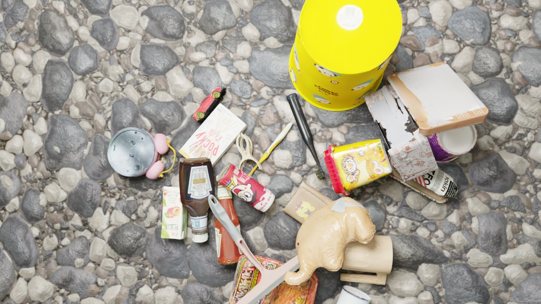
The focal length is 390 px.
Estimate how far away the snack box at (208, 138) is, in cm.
93.7
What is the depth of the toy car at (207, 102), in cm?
93.1
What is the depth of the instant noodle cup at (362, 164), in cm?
85.4
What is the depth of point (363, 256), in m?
0.835
